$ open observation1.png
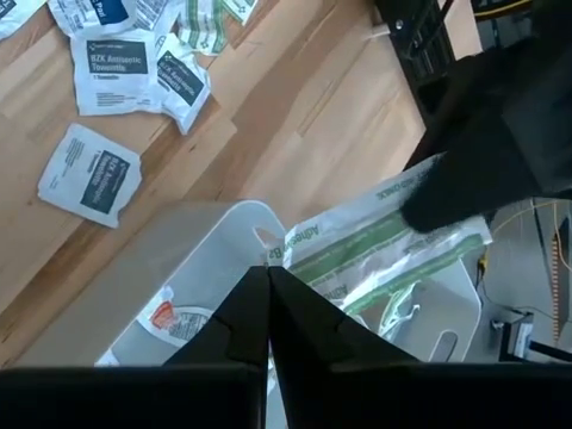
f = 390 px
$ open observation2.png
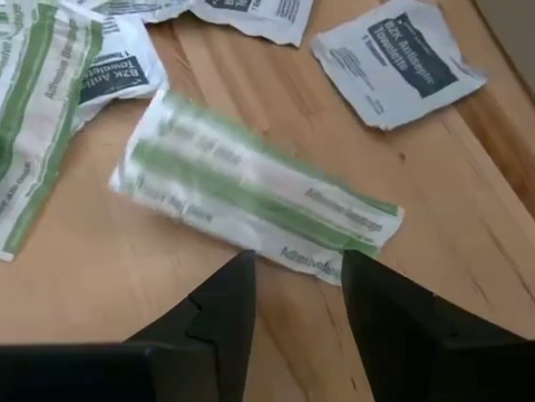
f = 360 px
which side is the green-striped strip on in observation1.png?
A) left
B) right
B
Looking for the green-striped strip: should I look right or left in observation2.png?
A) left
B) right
A
